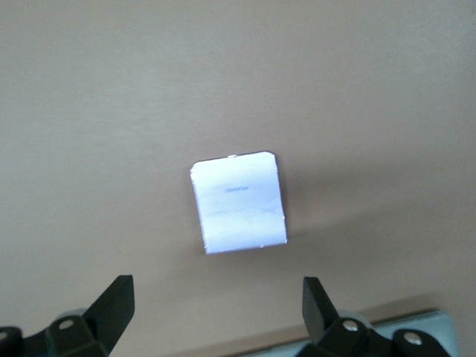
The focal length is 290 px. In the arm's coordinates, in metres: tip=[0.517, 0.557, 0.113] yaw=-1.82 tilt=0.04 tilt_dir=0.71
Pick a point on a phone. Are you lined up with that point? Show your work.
Phone: pixel (239, 201)
Where the gripper would land: (230, 231)
Error right in the image ~ 0.009 m
Error up in the image ~ 0.029 m
Image right, in the arm's axes = (cos(yaw), sin(yaw)) = (cos(-1.82), sin(-1.82)) = (-0.247, -0.969)
Image up, in the arm's axes = (-sin(yaw), cos(yaw)) = (0.969, -0.247)
Move = error right * image right + error up * image up = 0.009 * (-0.247, -0.969) + 0.029 * (0.969, -0.247) = (0.026, -0.016) m
New position = tip + move = (0.517, 0.557) + (0.026, -0.016) = (0.543, 0.541) m
Length of the move = sqrt(0.026**2 + (-0.016)**2) = 0.031 m
Lined up (within 0.02 m)? 0.031 >= 0.02, so no
